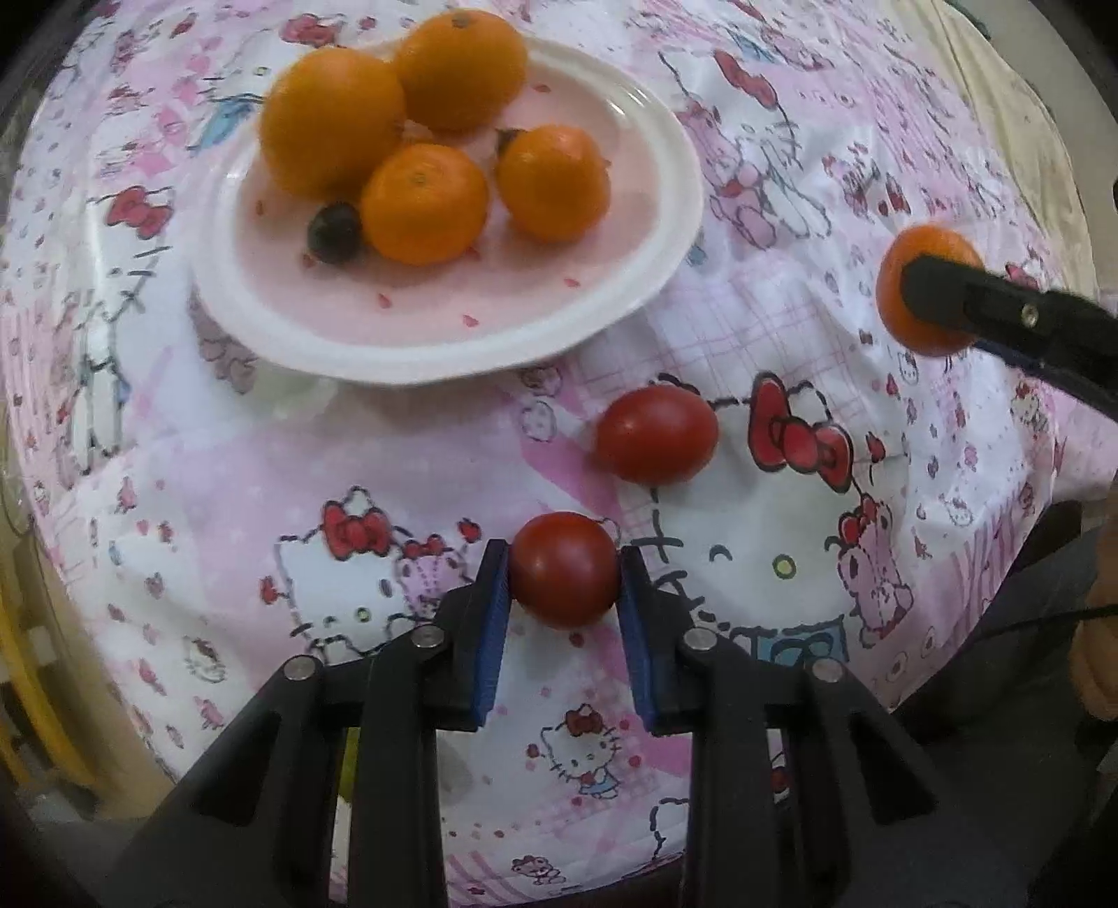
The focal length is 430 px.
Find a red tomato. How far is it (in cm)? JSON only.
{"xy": [564, 575], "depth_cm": 10.5}
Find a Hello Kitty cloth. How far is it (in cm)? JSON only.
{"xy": [235, 515], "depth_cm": 11.0}
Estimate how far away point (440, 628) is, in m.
0.080
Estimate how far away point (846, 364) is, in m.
0.153
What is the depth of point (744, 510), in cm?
14.5
